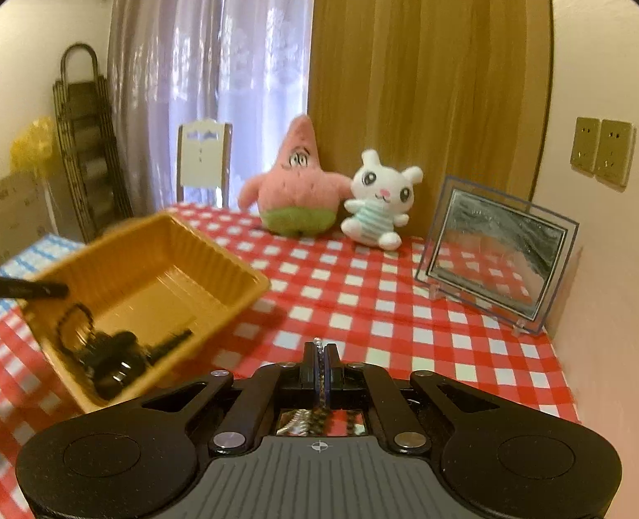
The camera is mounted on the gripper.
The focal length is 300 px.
Tell me how far into the scene point (251, 283) sits, measured from the camera. I need it in cm. Number only.
Answer:
38.3
Is the distance from the camera to point (314, 155) smaller than the distance from the camera to point (65, 245)? Answer yes or no.
Answer:
Yes.
Find the depth of point (432, 241). I need it in cm. Number only.
Answer:
44.9
What's the camera depth reading for point (337, 290), in cm? Number only.
Answer:
46.0
farther from camera: point (187, 347) or point (184, 42)?
Answer:
point (184, 42)
Estimate the true distance between point (65, 245) and point (337, 290). I need it in cm. Number only.
Answer:
141.4
